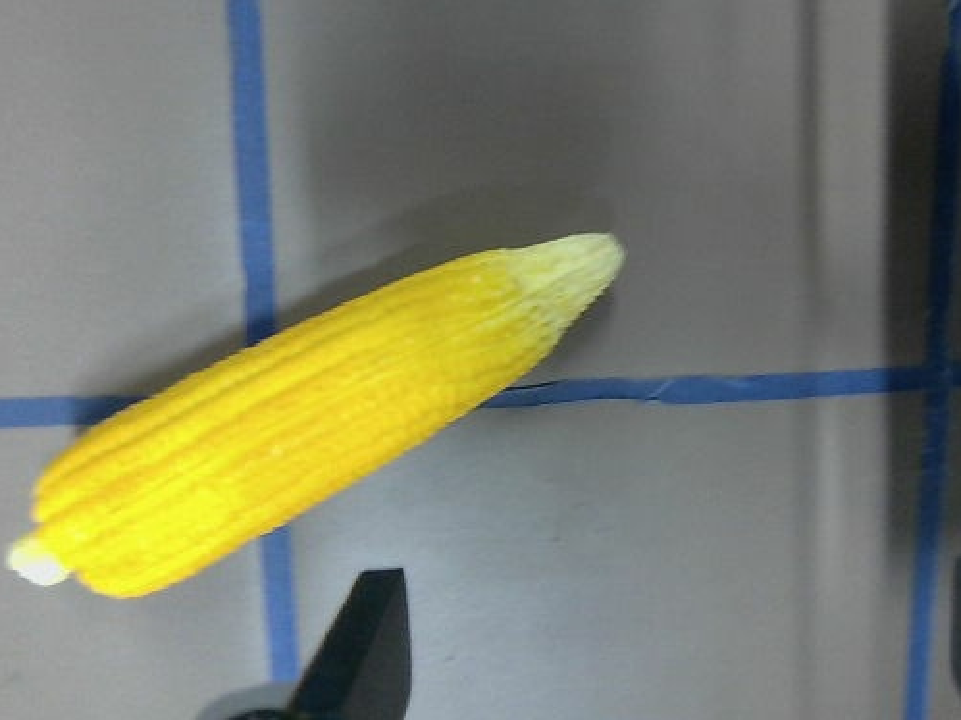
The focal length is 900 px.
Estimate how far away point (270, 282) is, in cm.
29.8
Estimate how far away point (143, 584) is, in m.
0.258
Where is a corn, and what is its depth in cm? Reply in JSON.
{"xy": [199, 470], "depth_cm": 25.2}
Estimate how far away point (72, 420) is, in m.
0.293
